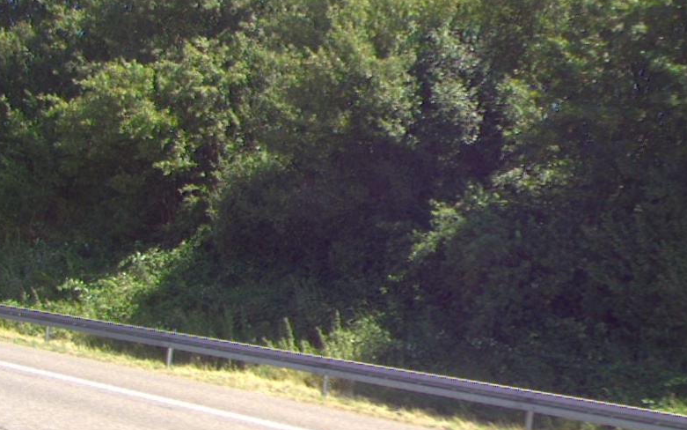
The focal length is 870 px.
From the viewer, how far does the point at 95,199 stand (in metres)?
29.7

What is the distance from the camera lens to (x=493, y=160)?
2091cm

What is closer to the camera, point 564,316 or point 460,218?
point 564,316

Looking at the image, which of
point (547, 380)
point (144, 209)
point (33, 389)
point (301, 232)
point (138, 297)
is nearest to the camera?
point (33, 389)

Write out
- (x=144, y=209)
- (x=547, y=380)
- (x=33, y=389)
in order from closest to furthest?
(x=33, y=389) → (x=547, y=380) → (x=144, y=209)

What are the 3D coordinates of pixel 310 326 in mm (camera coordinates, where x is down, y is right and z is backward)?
(2477, -756, -19938)

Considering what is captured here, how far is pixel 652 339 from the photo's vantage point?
53.7 feet

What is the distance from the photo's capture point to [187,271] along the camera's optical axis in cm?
2429

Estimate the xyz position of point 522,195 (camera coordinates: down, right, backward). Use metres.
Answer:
(-0.43, 4.09, -19.76)

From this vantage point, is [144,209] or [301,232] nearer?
[301,232]

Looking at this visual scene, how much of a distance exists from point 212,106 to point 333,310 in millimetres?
8463

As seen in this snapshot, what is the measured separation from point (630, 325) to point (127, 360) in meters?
10.4

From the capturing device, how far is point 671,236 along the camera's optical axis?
16.3m

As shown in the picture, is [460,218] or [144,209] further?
[144,209]

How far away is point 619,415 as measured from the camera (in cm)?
1212

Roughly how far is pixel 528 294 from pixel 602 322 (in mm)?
1603

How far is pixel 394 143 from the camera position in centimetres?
1950

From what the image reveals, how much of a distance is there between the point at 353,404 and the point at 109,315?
1060 centimetres

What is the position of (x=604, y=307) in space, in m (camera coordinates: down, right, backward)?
(1.75, 5.24, -16.94)

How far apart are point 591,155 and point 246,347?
30.3 feet

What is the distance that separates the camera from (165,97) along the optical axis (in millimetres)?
25923

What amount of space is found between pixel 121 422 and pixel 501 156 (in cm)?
1460

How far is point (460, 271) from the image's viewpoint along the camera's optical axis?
1832 cm
